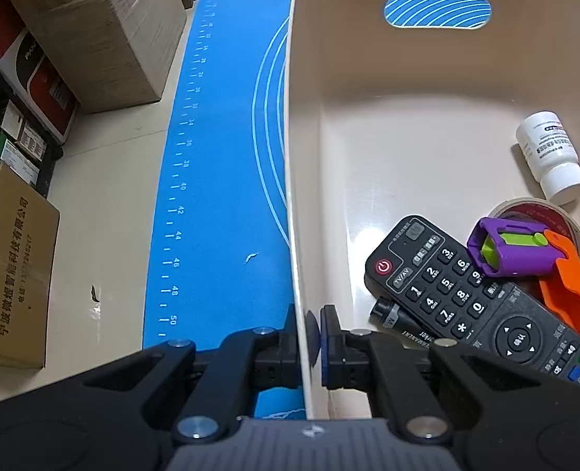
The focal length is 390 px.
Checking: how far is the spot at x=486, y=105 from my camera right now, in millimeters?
Its depth is about 274 mm.

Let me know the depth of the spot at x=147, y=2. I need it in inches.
About 32.2 in from the camera.

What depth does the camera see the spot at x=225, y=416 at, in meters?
The camera is 0.063 m from the spot at x=225, y=416.

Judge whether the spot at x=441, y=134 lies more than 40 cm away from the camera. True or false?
False.

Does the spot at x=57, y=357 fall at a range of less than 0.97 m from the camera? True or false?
True.

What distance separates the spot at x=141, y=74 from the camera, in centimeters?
Roughly 86.6 cm.

